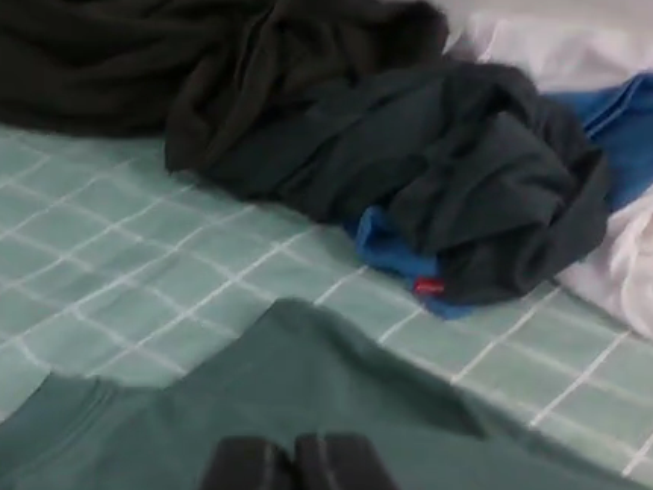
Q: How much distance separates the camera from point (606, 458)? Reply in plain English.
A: Depth: 0.631 metres.
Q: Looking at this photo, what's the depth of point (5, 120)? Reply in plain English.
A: Around 0.929 metres.
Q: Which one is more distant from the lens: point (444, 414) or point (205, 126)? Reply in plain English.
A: Point (205, 126) lies farther out.
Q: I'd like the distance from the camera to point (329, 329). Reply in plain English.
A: Maybe 0.702 metres.
